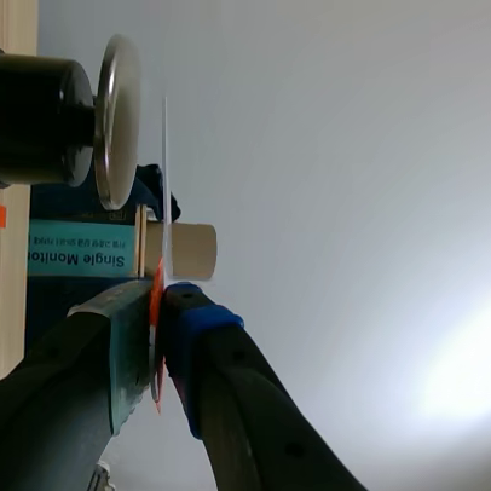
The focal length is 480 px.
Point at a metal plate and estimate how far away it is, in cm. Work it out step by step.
Pixel: (117, 103)
Edge pixels: (112, 210), (121, 37)
Span in the image = √((121 - 112)² + (210 - 37)²) = 173 px
Real span ≈ 4.7 cm
Distance from the camera = focal length · real span / span in the image = 480 · 4.7 / 173 = 13.0 cm
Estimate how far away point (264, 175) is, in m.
1.060
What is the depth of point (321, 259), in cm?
123.2
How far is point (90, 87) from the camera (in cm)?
13.9
